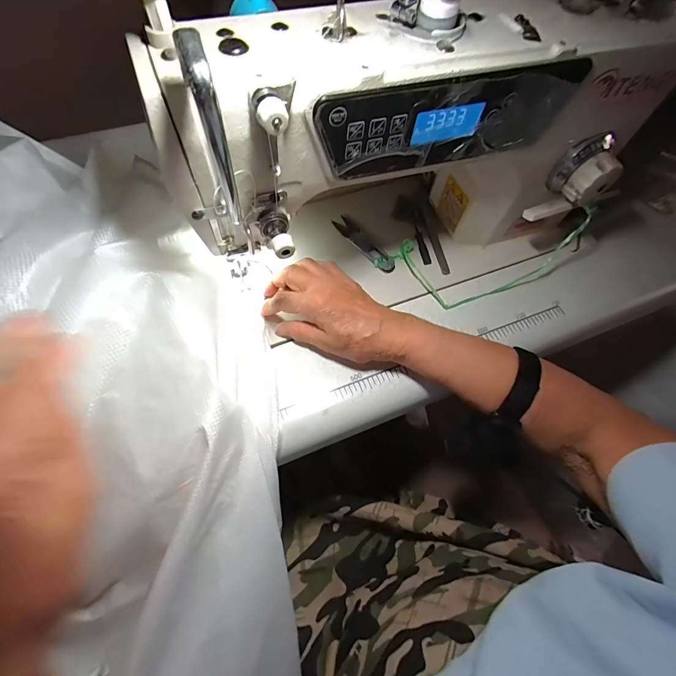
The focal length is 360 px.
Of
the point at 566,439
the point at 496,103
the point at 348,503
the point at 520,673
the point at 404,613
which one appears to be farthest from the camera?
the point at 348,503

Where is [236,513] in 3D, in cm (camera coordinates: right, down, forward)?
(-8.0, 13.9, 28.4)

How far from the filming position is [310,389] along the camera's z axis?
0.348m

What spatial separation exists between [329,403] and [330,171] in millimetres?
202

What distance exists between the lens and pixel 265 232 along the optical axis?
282 millimetres

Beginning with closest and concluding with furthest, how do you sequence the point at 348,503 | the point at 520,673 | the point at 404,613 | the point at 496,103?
1. the point at 520,673
2. the point at 496,103
3. the point at 404,613
4. the point at 348,503

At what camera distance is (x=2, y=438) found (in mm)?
138

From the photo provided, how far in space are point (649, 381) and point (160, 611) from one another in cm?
72.7

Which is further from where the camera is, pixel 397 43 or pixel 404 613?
pixel 404 613

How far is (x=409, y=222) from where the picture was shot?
437 millimetres

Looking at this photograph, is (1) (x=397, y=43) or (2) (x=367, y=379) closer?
(1) (x=397, y=43)

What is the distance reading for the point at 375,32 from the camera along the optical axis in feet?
0.763

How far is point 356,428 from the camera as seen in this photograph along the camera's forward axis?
13.74 inches

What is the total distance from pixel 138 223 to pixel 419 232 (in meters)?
0.297

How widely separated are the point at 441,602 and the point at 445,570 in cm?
4.0

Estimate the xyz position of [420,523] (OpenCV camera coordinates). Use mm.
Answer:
(100, 224, 434)

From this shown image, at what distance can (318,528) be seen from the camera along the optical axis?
489 millimetres

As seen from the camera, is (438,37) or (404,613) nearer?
(438,37)

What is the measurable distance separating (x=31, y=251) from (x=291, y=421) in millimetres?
242

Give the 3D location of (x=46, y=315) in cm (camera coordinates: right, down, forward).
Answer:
(-20.7, -1.6, 25.4)

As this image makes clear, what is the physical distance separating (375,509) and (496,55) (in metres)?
0.462

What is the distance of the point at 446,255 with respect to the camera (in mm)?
419

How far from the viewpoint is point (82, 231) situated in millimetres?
291
